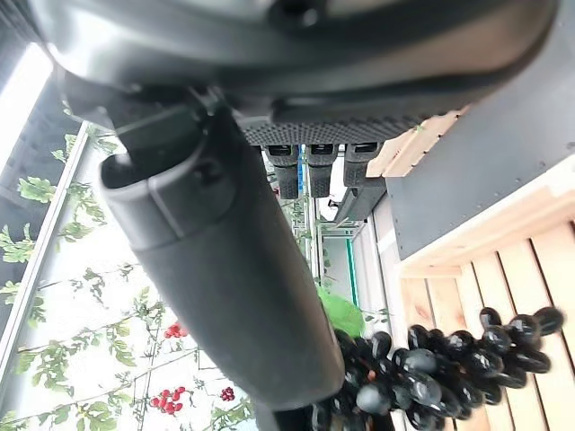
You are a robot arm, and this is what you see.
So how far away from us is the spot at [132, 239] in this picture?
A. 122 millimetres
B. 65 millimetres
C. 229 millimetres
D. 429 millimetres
B

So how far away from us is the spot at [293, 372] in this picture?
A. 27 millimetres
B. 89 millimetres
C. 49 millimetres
B

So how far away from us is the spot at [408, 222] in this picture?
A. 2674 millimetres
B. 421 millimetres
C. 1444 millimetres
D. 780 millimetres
D

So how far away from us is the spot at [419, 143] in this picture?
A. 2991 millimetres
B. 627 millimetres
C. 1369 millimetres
B

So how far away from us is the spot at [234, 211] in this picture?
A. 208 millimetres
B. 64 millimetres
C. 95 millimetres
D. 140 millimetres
B

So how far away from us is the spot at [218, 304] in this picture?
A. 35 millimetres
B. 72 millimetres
B

